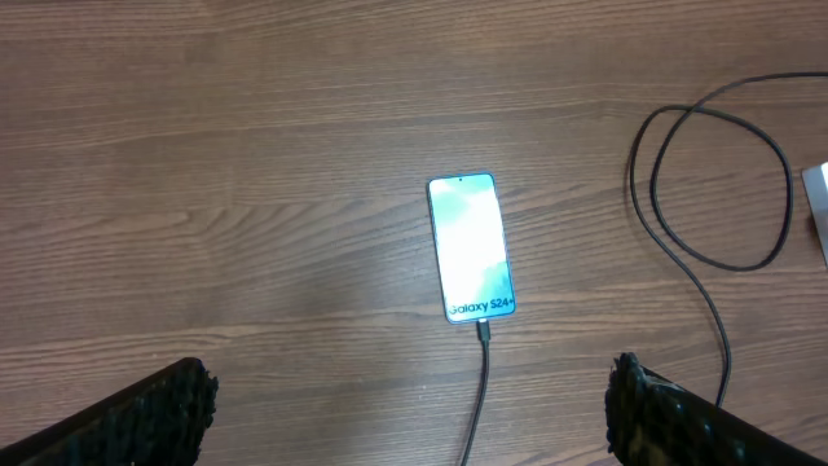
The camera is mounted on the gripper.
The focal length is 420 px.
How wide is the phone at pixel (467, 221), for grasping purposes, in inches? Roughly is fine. around 3 in
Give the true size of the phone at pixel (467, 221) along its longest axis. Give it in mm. around 157 mm
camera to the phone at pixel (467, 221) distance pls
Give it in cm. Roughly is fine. around 46 cm
